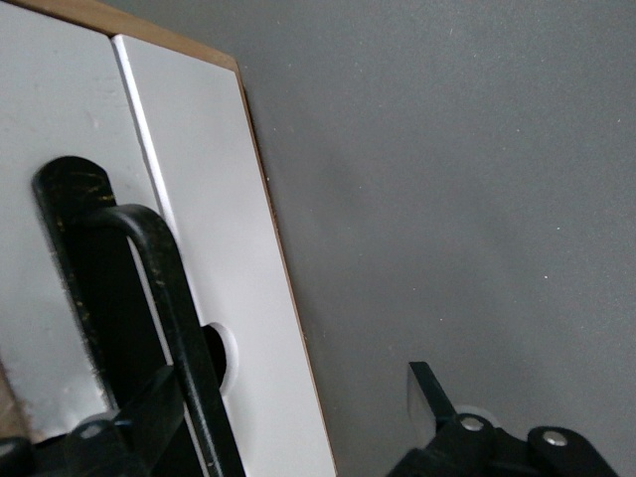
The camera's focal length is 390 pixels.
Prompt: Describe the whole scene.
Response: A white panel with wood-coloured edges and a black handle fills the left side, seen at a tilt. A plain grey surface with small pale specks takes up the right side. Black gripper parts reach in from the bottom of the view.

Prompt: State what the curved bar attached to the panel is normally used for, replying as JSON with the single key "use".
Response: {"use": "gripping to pull or push something open or closed"}

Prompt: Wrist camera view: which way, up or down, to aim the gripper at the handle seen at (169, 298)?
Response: Needs to go up.

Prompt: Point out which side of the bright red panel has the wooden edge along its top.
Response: The panel is white, not red.

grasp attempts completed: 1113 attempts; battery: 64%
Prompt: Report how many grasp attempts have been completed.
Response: 1113 attempts have been completed.

